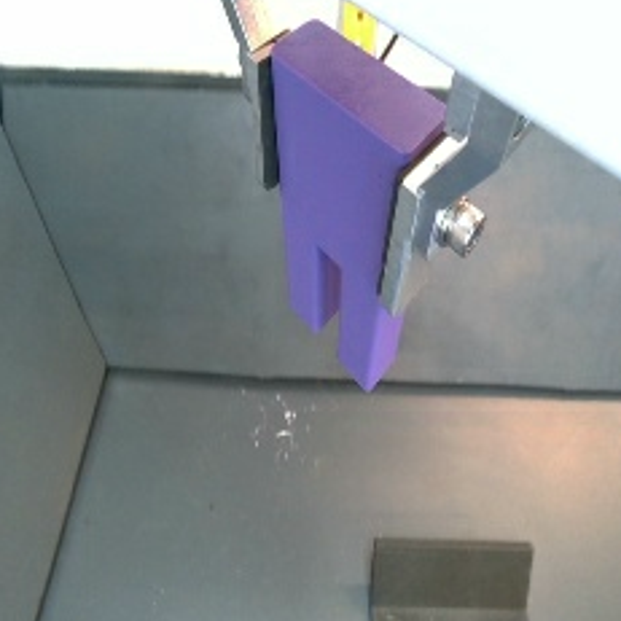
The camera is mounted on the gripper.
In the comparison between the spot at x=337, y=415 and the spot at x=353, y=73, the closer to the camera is the spot at x=353, y=73.
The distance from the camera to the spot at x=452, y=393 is 41.4 cm.
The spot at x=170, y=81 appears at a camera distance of 36.3 cm.
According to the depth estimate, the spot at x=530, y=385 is 41.6 cm from the camera.
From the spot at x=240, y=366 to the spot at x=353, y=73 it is 30.5 cm.
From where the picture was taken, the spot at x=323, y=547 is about 34.3 cm away.
